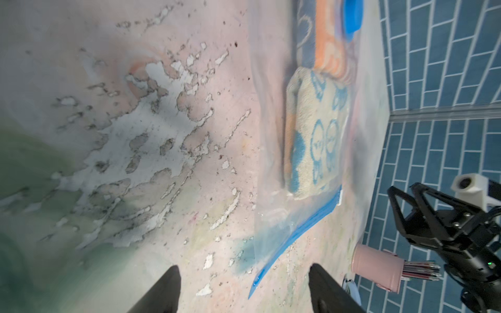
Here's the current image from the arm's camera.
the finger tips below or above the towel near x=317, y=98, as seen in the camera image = Below.
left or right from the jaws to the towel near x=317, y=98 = Right.
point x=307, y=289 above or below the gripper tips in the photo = Below.
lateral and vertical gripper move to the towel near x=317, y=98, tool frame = Right 7.6 cm, up 6.5 cm.
